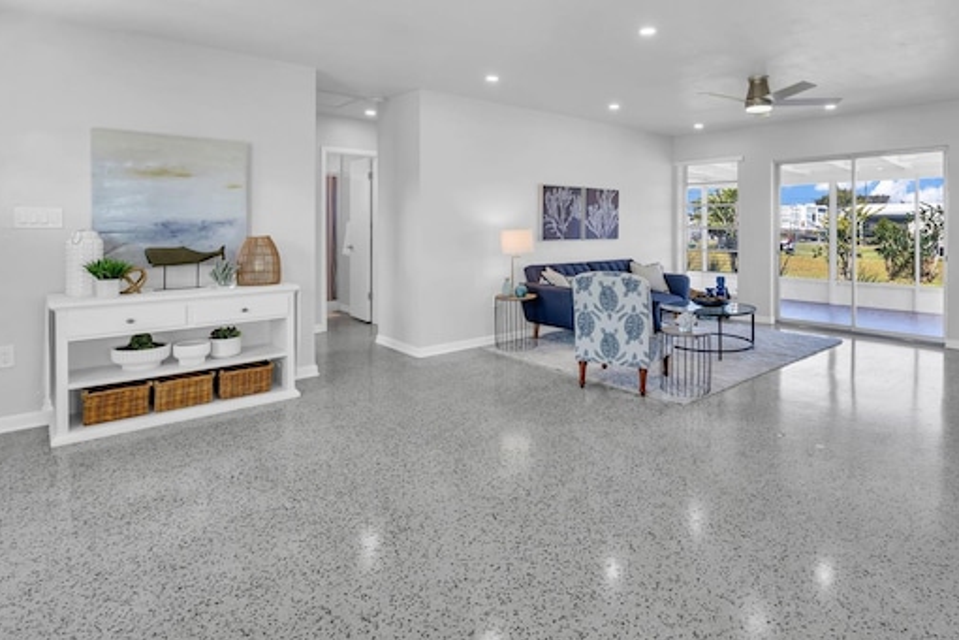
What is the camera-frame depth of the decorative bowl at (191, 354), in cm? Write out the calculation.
Edge pixels: (172, 352), (210, 352)
Real size across the view ≈ 27.0 cm
Size in the image = 210 - 172 = 38 px
Focal length ≈ 570 px
Distance = focal length · real size / size in the image = 570 · 27.0 / 38 = 405.0 cm
